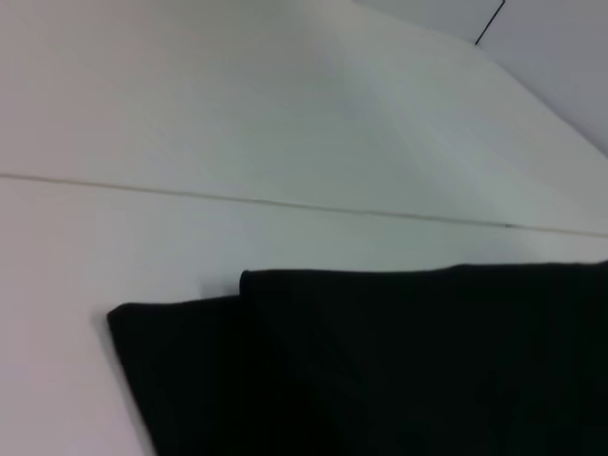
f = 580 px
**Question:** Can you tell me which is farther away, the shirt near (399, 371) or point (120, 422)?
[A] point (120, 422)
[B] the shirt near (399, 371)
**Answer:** [B] the shirt near (399, 371)

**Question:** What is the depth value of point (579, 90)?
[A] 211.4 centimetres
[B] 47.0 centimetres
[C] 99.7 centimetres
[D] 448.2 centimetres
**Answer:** [C] 99.7 centimetres

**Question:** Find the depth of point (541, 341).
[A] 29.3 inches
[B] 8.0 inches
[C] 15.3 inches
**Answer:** [C] 15.3 inches

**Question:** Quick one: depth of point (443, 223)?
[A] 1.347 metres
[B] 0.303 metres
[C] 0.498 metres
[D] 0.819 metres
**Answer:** [C] 0.498 metres

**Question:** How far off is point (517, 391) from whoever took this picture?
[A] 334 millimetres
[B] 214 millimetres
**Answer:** [A] 334 millimetres

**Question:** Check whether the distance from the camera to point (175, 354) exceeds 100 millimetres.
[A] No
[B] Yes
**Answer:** [B] Yes

